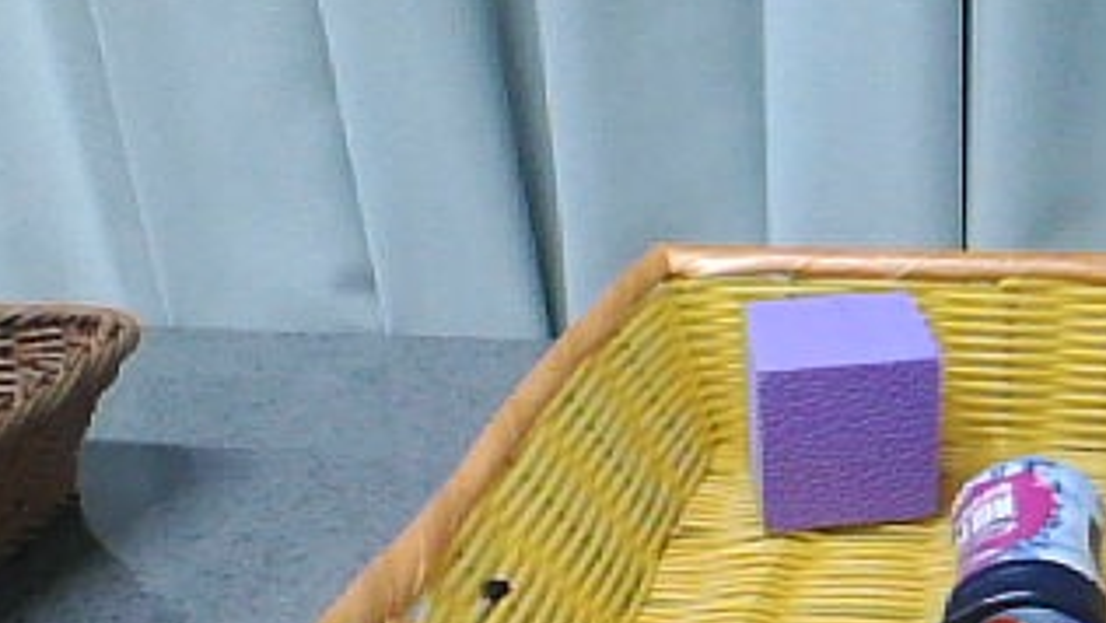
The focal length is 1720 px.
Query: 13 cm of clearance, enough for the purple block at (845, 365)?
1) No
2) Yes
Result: 2
